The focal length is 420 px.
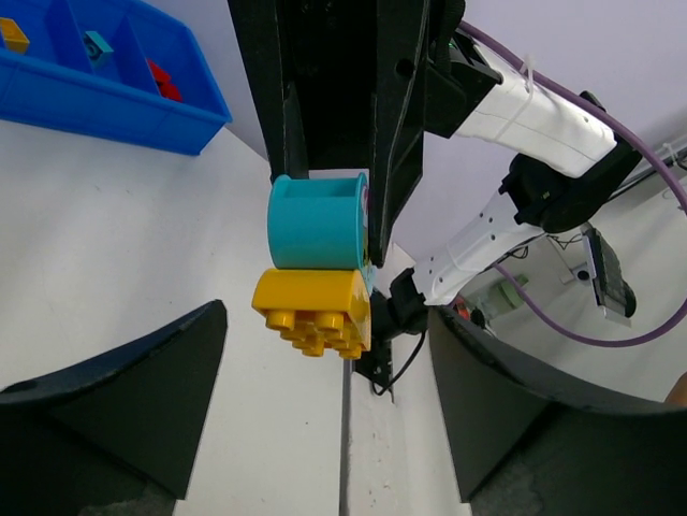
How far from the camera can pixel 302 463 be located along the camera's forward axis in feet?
1.585

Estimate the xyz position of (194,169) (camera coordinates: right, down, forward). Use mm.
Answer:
(-216, -134, 613)

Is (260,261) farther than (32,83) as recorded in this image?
Yes

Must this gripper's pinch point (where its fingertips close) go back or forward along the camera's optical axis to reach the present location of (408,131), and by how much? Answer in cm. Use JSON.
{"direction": "forward", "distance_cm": 5.1}

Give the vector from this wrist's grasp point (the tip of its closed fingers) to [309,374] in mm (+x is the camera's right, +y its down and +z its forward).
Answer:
(-38, 136, 420)

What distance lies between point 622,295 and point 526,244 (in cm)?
43.0

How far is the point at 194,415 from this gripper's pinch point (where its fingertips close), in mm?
54

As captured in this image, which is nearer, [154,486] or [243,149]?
[154,486]

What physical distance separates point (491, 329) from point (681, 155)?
24.41 inches

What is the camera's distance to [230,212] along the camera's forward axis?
622mm

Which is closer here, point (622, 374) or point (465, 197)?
point (465, 197)

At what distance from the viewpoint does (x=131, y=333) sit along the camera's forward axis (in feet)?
1.357

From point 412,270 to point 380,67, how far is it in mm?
494

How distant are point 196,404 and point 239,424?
0.362 m

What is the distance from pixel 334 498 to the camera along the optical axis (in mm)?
490

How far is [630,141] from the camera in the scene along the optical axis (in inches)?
14.90

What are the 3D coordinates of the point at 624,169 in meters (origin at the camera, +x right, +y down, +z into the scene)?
(0.279, -0.090, 0.410)

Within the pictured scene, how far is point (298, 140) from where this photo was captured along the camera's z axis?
194 millimetres

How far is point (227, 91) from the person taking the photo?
2.378 ft

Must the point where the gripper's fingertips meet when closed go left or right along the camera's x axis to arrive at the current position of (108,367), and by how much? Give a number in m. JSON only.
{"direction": "left", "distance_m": 0.043}

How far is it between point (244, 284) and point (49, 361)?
0.251 meters

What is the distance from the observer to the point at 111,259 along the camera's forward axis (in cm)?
43.9

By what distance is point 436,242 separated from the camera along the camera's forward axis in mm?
966

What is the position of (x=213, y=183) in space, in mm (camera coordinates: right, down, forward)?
(-193, -116, 628)

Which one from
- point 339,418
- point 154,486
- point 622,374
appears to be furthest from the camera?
point 622,374

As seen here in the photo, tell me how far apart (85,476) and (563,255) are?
1064mm

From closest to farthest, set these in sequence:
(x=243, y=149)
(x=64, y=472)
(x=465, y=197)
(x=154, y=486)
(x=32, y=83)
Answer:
(x=64, y=472)
(x=154, y=486)
(x=32, y=83)
(x=243, y=149)
(x=465, y=197)
